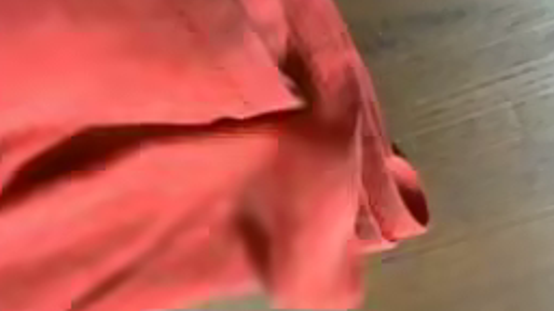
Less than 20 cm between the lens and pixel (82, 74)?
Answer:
yes
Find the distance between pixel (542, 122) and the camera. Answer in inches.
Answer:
6.5 in
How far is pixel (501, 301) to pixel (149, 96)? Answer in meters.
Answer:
0.145 m
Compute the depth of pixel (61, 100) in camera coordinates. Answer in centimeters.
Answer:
13.2 cm
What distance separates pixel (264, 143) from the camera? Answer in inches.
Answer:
5.6 in
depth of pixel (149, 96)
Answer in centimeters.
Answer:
13.1 cm
